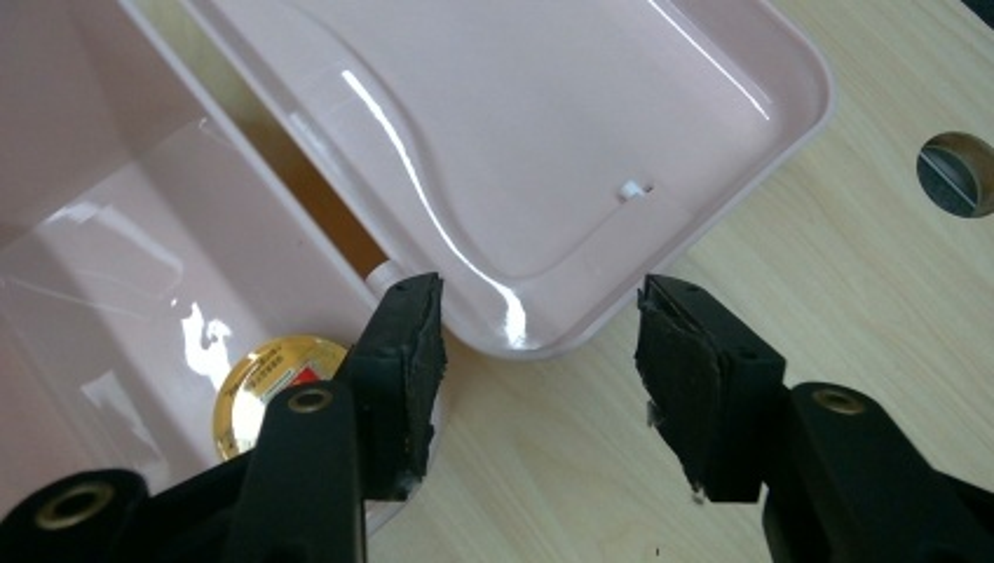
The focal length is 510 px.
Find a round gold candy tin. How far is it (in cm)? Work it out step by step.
Location: (298, 357)
Edges: (214, 432), (321, 337)
Size in pixels = √((321 − 214)² + (432 − 337)²) = 143 px
Physical size ≈ 5.8 cm
Depth = focal length × physical size ÷ size in pixels = 510 × 5.8 ÷ 143 = 20.7 cm
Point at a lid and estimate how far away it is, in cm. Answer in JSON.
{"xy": [535, 137], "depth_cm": 17.5}
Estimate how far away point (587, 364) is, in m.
0.248
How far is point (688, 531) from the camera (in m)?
0.234
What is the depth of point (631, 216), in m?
0.160
